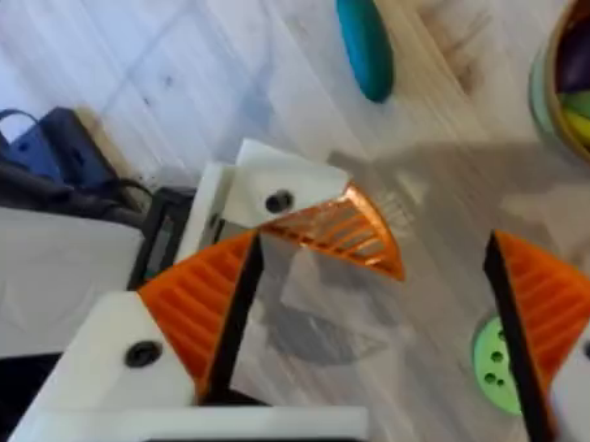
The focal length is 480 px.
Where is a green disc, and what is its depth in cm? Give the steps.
Position in the image: (491, 358)
Opposite edges: (483, 329), (502, 409)
Size in pixels = sqrt((502 - 483)**2 + (409 - 329)**2) = 82 px
True size ~ 6.8 cm
Distance from the camera = focal length * true size / size in pixels = 480 * 6.8 / 82 = 39.8 cm
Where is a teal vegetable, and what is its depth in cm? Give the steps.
Position in the image: (364, 34)
Opposite edges: (348, 54), (388, 42)
Size in pixels = sqrt((388 - 348)**2 + (54 - 42)**2) = 42 px
True size ~ 3.1 cm
Distance from the camera = focal length * true size / size in pixels = 480 * 3.1 / 42 = 35.4 cm
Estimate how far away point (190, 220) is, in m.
0.208
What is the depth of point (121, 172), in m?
0.418
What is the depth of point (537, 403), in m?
0.116
